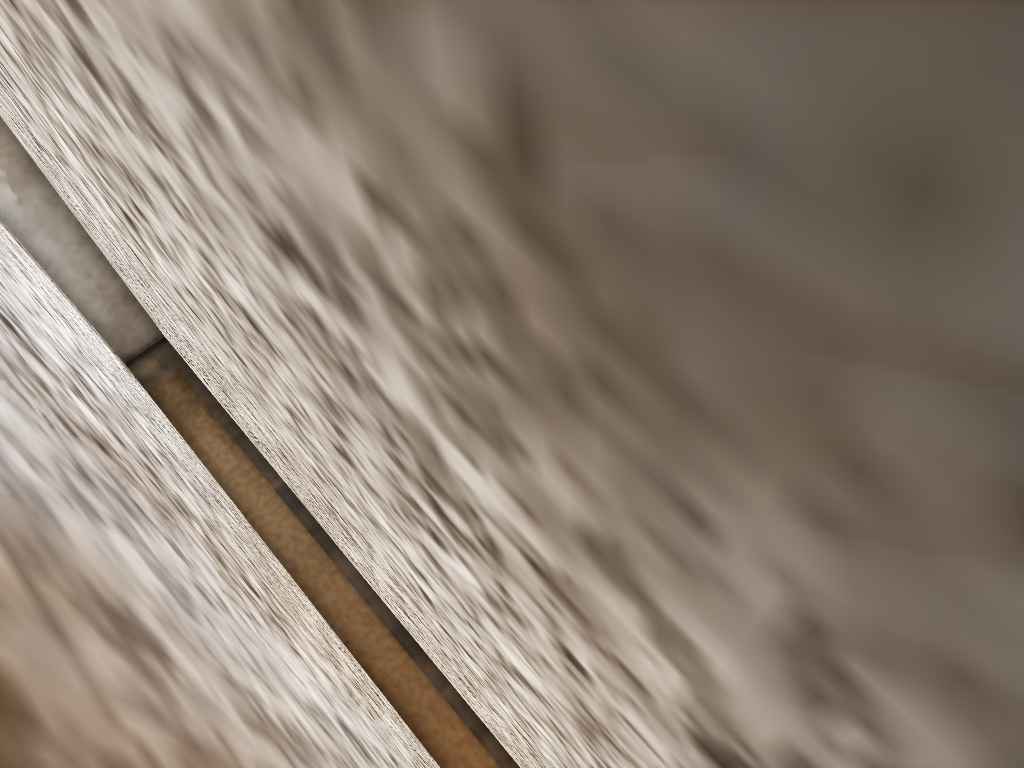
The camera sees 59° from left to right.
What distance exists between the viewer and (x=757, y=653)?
19.7cm

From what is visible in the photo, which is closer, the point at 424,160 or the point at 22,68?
the point at 424,160

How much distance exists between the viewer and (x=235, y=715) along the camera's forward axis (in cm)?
35.3

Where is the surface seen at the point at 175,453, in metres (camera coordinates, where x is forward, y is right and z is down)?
(1.368, -0.512, 0.106)

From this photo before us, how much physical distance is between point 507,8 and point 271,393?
713 millimetres

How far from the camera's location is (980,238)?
79 mm

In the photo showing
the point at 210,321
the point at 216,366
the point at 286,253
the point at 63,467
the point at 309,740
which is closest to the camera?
the point at 286,253

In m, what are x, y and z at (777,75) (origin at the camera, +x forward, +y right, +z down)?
(0.085, 0.025, -0.029)

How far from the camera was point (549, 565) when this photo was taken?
0.31 meters

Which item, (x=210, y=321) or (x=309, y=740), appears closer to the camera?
(x=309, y=740)

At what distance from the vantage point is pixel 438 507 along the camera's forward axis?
0.43m

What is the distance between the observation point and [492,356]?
0.21 metres

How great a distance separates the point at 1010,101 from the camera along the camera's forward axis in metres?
0.07

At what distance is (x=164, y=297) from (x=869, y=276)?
1193mm

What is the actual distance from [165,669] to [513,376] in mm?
179

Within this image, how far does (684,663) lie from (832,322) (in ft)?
0.57

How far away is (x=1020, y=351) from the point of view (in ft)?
0.27

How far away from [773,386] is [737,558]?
6.0cm

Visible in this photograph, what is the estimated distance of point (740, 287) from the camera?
0.11 metres

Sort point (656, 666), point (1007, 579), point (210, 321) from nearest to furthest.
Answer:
point (1007, 579)
point (656, 666)
point (210, 321)

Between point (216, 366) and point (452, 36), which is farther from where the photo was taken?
point (216, 366)

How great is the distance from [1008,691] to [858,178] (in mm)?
81

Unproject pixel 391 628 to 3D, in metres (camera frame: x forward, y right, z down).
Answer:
(1.942, -0.260, 0.528)
